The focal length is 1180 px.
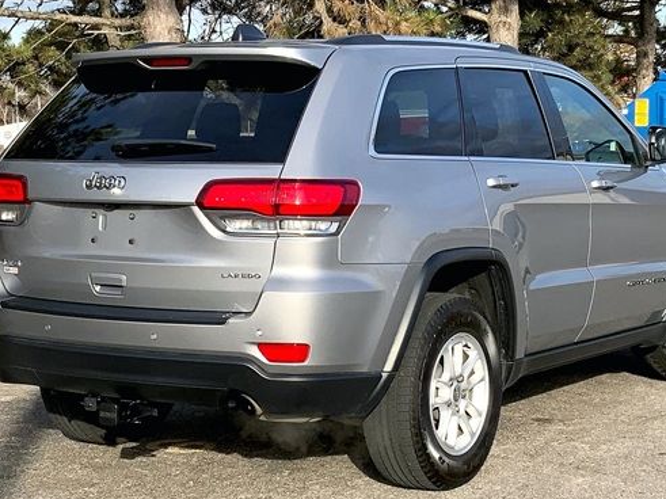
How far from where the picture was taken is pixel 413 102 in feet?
15.9

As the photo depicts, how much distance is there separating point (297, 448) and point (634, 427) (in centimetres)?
171

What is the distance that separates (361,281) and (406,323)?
30cm

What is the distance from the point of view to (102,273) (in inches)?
176

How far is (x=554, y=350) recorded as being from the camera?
18.2ft

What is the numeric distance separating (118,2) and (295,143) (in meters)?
13.8

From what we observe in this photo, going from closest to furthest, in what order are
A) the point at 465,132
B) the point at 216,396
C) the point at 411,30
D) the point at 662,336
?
the point at 216,396
the point at 465,132
the point at 662,336
the point at 411,30

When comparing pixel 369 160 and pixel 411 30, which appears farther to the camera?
pixel 411 30

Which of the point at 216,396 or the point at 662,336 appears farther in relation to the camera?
the point at 662,336

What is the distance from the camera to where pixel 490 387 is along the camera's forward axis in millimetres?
5002

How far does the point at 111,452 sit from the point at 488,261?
201cm

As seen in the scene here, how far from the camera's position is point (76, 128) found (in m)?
4.81

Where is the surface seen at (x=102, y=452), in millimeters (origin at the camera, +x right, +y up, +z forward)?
(-1077, -948, 5558)

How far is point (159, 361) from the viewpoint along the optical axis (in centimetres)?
433

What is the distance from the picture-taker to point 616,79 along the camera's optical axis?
2996 cm

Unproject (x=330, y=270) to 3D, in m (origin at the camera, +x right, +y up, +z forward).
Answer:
(-0.01, -0.07, 4.20)

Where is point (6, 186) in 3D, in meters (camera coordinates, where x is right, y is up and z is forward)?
(-1.32, 0.25, 4.81)

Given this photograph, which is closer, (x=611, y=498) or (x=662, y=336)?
(x=611, y=498)

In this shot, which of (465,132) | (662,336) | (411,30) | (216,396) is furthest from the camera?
(411,30)

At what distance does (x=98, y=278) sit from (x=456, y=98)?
5.73 ft

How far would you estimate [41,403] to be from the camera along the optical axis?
21.7 feet

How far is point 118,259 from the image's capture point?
4.44m

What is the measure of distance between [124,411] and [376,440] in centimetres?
100
